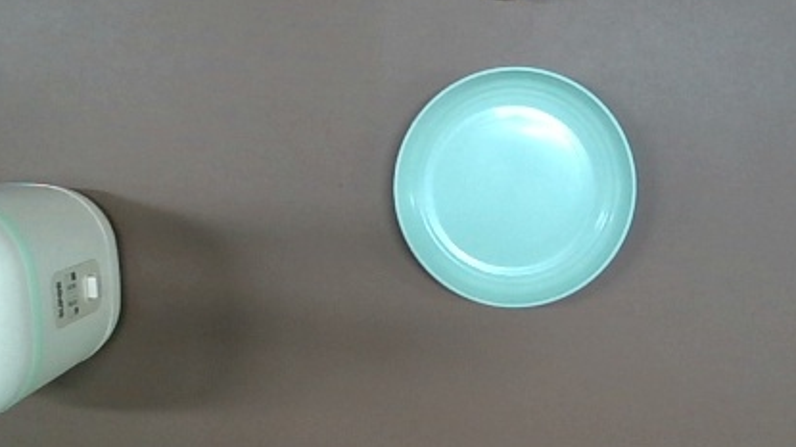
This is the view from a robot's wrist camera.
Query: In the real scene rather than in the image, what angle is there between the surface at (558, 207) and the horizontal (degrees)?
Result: 1 degree
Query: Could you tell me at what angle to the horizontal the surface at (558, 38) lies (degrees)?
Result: 0 degrees
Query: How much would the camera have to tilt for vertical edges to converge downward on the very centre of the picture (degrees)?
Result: 10 degrees
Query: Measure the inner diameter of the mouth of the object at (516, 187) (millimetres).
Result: 185 mm
